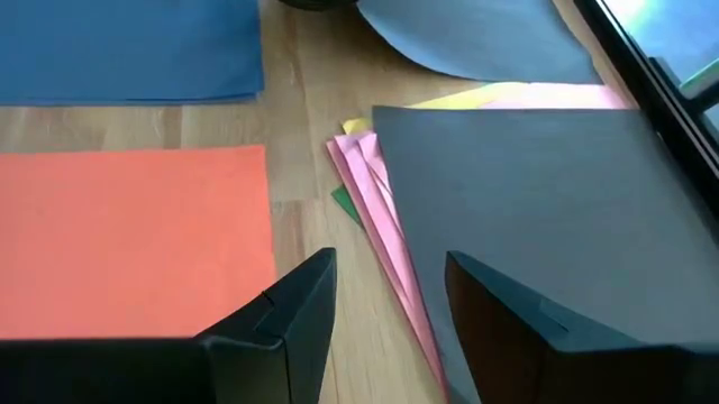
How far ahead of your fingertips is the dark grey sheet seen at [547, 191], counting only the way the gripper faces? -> About 18.8 centimeters.
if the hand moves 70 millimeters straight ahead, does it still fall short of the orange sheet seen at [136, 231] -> Yep.
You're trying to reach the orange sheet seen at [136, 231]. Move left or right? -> Left.
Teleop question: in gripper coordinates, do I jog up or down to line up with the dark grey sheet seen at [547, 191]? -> Down.
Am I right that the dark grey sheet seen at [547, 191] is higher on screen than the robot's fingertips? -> Yep.
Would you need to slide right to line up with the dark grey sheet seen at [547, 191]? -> Yep.
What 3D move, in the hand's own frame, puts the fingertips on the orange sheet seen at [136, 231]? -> Left by 14.0 centimeters, down by 3.3 centimeters, forward by 9.4 centimeters.
